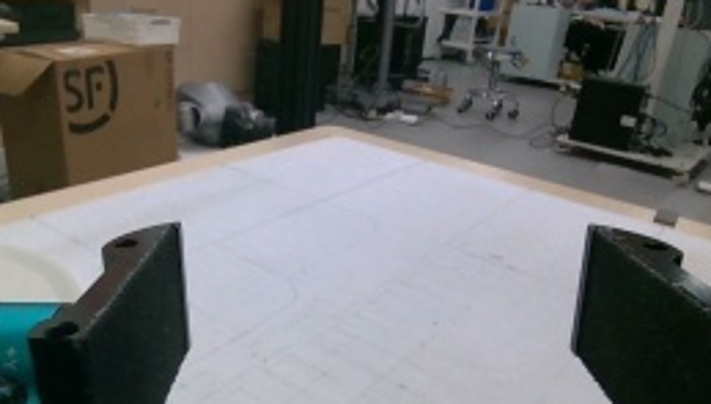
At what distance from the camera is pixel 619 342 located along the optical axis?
92 mm

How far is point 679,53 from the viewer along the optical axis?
321.8 centimetres

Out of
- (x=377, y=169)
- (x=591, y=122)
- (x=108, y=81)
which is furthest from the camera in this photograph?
(x=591, y=122)

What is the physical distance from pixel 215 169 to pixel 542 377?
0.382 metres

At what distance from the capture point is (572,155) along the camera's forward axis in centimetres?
332.6

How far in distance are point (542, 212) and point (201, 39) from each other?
2962mm

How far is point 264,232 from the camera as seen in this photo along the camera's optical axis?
468mm

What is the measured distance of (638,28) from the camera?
138.65 inches

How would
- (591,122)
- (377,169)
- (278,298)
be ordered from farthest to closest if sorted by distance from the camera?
(591,122), (377,169), (278,298)

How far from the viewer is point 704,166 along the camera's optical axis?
131.35 inches

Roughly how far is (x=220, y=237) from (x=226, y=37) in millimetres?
3109

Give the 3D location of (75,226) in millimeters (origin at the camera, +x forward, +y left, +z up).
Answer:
(442, 213, -19)

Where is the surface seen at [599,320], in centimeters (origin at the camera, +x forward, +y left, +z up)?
(9.8, -4.0, -1.9)

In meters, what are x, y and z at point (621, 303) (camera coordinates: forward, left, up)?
(0.092, -0.040, -0.016)

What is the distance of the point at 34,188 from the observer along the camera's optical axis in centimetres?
186.8

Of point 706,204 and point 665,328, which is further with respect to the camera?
point 706,204

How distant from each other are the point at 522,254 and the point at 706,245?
184mm

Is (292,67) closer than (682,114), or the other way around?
(292,67)

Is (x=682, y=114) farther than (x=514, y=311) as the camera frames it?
Yes

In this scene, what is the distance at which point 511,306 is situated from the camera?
40.0 cm

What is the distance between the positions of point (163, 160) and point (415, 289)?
192.0 cm

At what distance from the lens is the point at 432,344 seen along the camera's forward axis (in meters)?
0.346

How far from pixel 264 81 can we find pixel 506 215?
9.951ft
